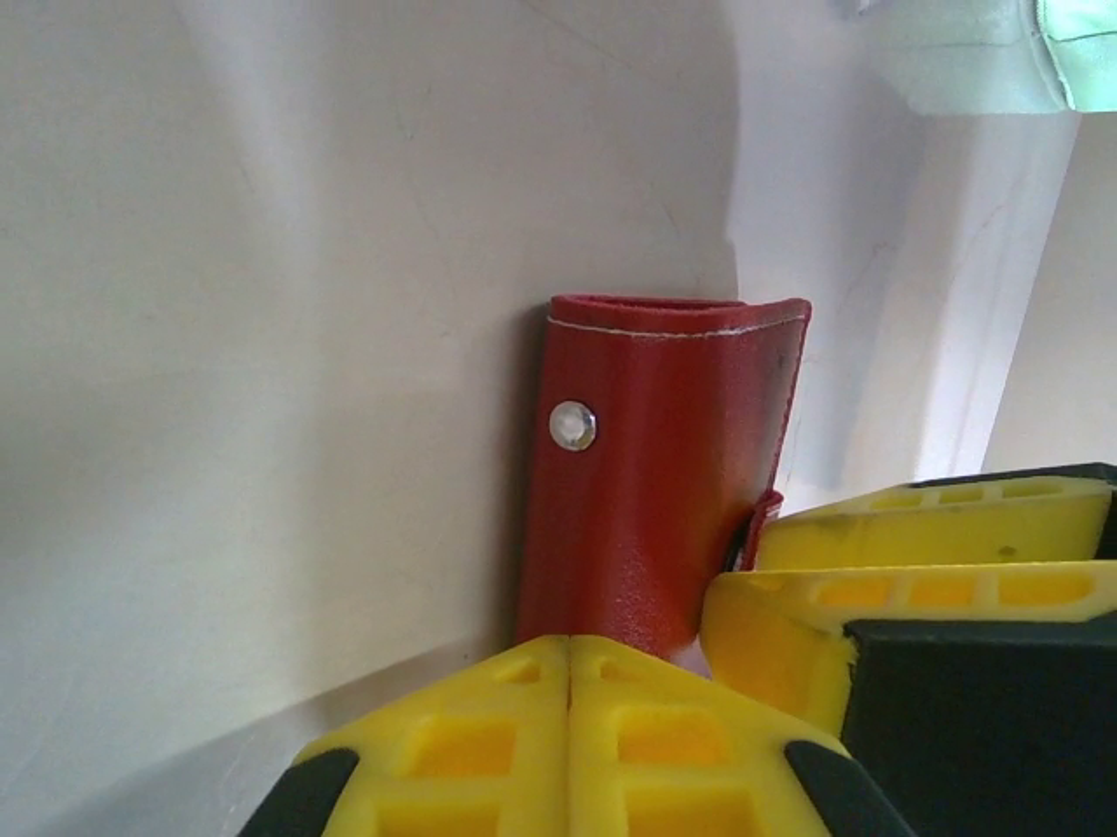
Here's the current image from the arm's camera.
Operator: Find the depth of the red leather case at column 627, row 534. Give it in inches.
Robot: 4
